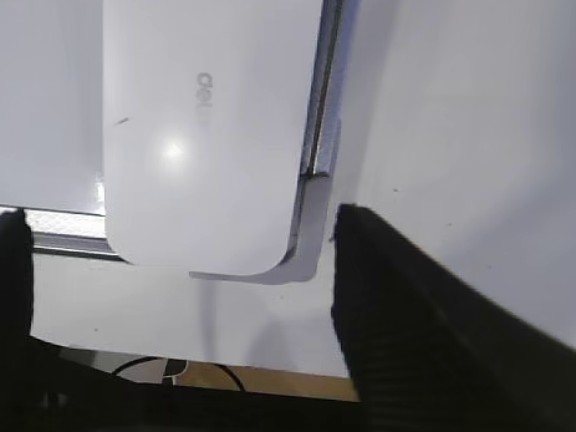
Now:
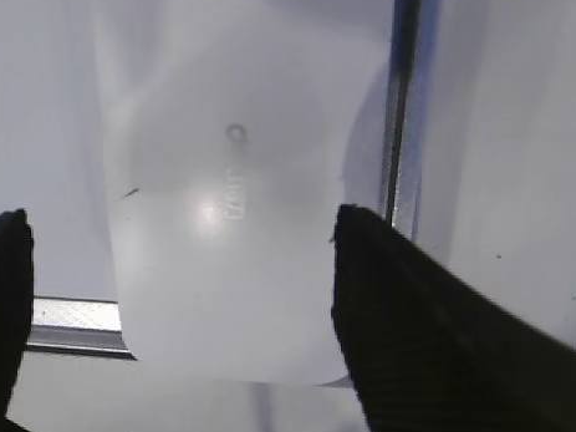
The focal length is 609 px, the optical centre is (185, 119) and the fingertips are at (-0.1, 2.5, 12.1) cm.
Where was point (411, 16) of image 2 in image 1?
[339, 1]
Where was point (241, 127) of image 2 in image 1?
[209, 76]
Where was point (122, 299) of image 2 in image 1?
[109, 212]
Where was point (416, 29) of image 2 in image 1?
[341, 10]
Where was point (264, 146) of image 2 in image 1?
[227, 93]
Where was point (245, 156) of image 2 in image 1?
[211, 98]
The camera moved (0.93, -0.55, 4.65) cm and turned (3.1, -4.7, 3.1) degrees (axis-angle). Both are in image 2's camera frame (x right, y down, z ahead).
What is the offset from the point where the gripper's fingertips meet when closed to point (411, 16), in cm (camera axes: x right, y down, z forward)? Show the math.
In image 1: (339, 1)
Lens distortion: small
Without the rotation = (339, 1) rotated by (-3.1, 4.7, -3.1) degrees = (386, 23)
Shift in x = 386 - 411 = -25 px
Pixels from centre = 386 - 185 = 201 px
Depth = (focal length × move right - pixels from centre × move ahead) / shift = (609 × 0.93 - 201 × 4.65) / (-25) = (566.37 - 934.65) / (-25) = -368.28 / (-25) = 14.7 cm
Right of the camera = (x - centre x) × depth / focal length = (411 - 185) × 14.7 / 609 = 5.5 cm
Down from the camera = (y - centre y) × depth / focal length = (16 - 119) × 14.7 / 609 = -2.5 cm
From the fingertips = (right, down, depth) - fingertips = (5.5, -2.5, 14.7) - (-0.1, 2.5, 12.1) = (5.6, -5.0, 2.6) cm
Would the fingertips close on that exact spot? no
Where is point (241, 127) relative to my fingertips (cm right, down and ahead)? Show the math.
In image 1: (209, 76)
Lens distortion: small
Without the rotation = (209, 76) rotated by (-3.1, 4.7, -3.1) degrees = (258, 106)
Shift in y = 106 - 127 = -21 px
Pixels from centre = 106 - 119 = -13 px
Depth = (focal length × move down - pixels from centre × move ahead) / shift = (609 × (-0.55) - (-13) × 4.65) / (-21) = (-334.95 - (-60.45)) / (-21) = -274.5 / (-21) = 13.1 cm
Right of the camera = (x - centre x) × depth / focal length = (241 - 185) × 13.1 / 609 = 1.2 cm
Down from the camera = (y - centre y) × depth / focal length = (127 - 119) × 13.1 / 609 = 0.2 cm
From the fingertips = (right, down, depth) - fingertips = (1.2, 0.2, 13.1) - (-0.1, 2.5, 12.1) = (1.3, -2.3, 1.0) cm
Would the fingertips close on that exact spot? no
